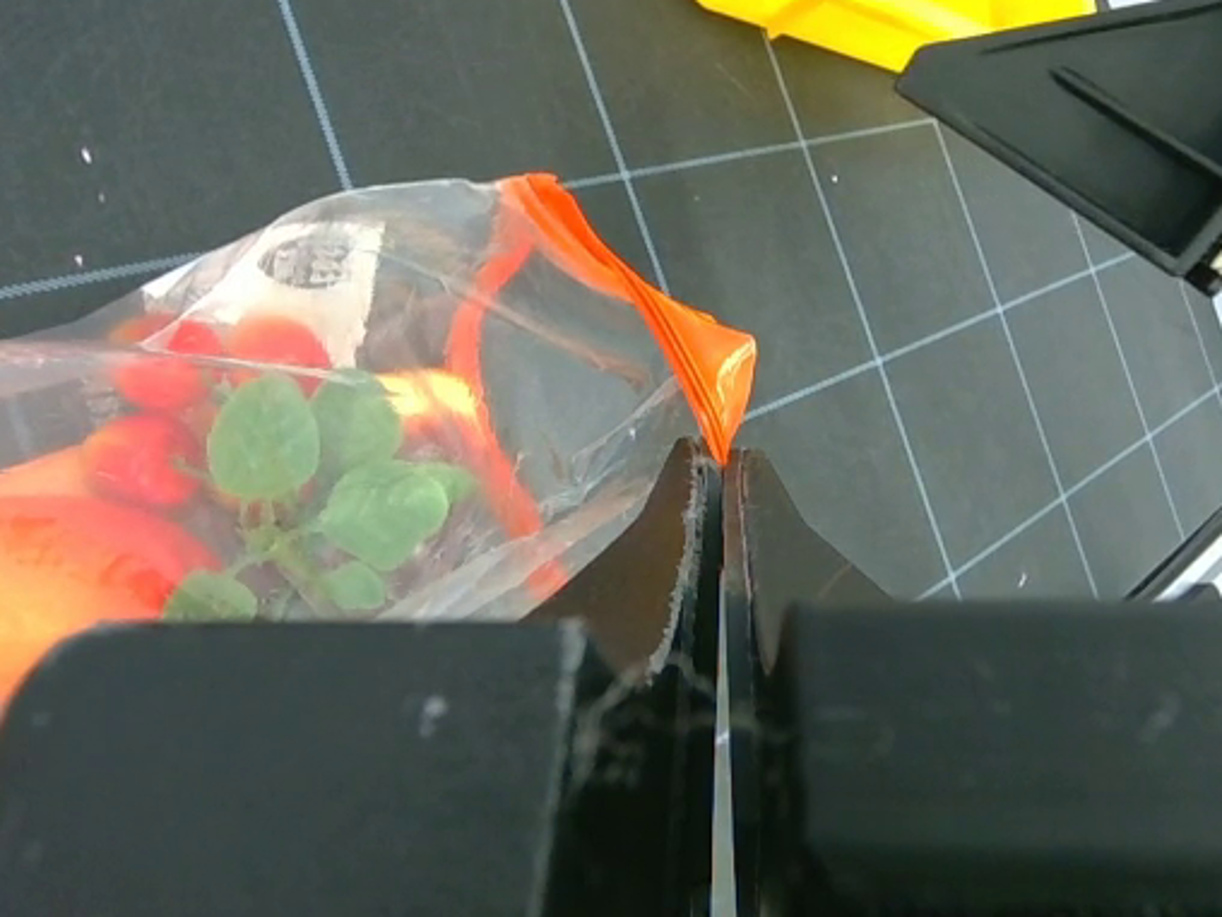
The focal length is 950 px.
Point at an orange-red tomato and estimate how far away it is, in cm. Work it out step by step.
Location: (140, 458)
Endpoints: (143, 415), (143, 504)
Size in the image = 504 - 415 = 89 px
Physical size ≈ 2.3 cm
Depth = focal length × physical size / size in the image = 950 × 2.3 / 89 = 24.6 cm
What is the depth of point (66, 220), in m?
0.258
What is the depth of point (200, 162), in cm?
28.2
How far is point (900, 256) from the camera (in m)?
0.470
